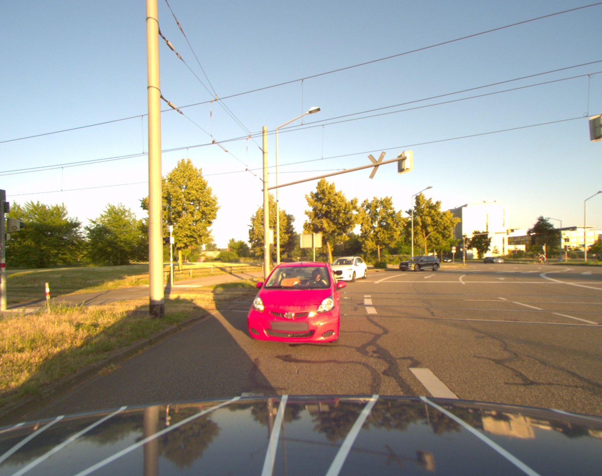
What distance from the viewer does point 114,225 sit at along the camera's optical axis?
129 feet

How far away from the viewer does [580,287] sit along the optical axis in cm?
1250

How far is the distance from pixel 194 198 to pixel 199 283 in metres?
7.32

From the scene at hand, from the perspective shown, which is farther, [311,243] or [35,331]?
[311,243]

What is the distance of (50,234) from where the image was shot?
1427 inches

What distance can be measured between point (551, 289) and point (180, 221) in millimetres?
23385

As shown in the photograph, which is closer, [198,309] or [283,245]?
[198,309]

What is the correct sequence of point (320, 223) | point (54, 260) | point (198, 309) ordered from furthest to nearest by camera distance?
point (54, 260) > point (320, 223) > point (198, 309)

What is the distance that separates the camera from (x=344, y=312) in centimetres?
785

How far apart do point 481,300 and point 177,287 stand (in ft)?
48.5

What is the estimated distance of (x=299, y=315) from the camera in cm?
441

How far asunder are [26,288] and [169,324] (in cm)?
1629

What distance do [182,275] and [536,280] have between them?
78.9 ft

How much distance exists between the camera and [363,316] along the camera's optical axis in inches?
288

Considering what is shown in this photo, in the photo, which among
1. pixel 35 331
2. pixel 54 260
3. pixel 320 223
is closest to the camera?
pixel 35 331

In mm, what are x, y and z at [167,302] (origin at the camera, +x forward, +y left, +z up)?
(10116, 5300, -2538)

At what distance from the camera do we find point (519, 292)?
452 inches

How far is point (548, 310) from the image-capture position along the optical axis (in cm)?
788

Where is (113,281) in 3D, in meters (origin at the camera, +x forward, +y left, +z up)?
(17.87, 13.20, -3.03)

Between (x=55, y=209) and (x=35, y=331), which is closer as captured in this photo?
(x=35, y=331)

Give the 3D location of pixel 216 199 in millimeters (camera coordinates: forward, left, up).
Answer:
(23481, 7467, 3360)

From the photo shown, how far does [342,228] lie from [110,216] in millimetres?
37798

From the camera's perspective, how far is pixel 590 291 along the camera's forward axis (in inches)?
453
